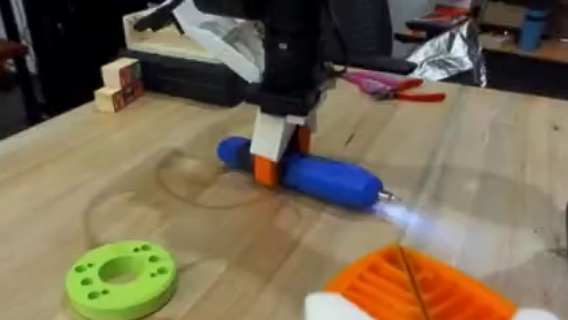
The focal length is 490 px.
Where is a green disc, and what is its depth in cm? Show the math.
Pixel: (120, 280)
Edges: (66, 281), (176, 281)
Size in pixels = 176 - 66 = 110 px
Physical size ≈ 8.7 cm
Depth = focal length × physical size / size in pixels = 490 × 8.7 / 110 = 38.8 cm
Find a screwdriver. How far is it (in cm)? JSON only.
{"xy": [332, 180], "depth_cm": 52.6}
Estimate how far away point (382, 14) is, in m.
1.656
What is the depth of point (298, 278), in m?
0.437
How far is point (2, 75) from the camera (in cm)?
335.5
